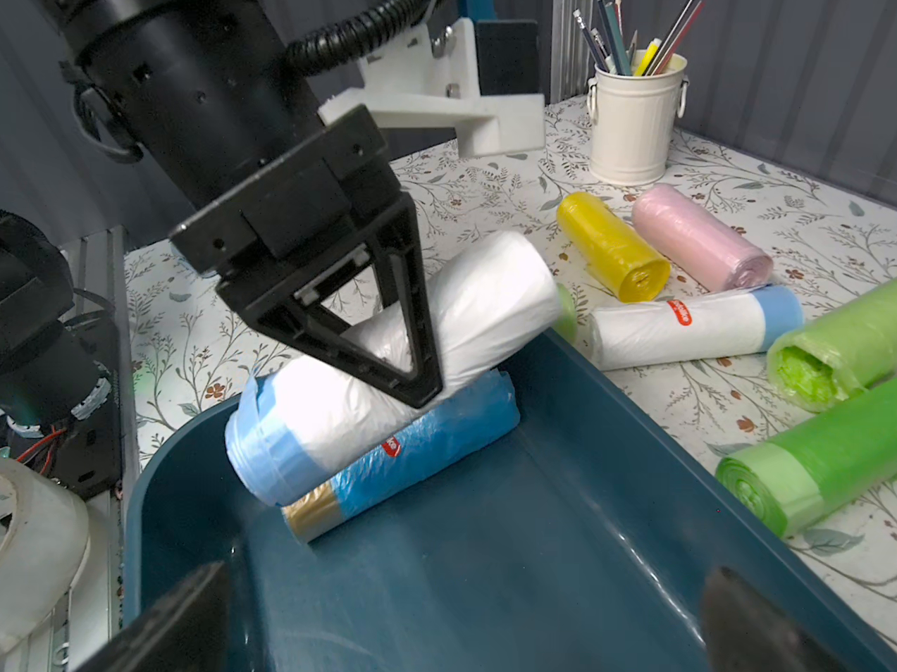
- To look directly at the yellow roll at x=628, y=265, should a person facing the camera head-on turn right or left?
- Left
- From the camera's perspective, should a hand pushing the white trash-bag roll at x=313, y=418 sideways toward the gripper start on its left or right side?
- Left
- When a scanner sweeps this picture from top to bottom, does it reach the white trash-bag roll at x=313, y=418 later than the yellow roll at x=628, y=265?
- Yes
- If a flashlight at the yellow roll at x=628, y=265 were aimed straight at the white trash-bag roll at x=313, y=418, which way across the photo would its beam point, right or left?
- Left
